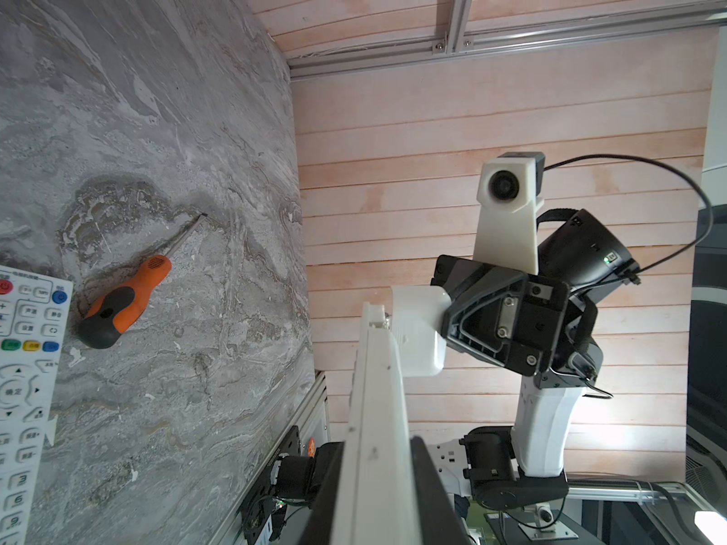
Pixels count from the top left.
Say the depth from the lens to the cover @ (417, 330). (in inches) ~6.9 in
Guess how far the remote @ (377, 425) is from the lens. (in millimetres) ~76 mm
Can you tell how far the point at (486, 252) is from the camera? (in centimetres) ~23.6 cm
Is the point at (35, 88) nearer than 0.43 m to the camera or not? yes
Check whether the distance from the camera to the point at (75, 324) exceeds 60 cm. no
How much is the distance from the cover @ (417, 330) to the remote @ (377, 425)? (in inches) ~4.0 in
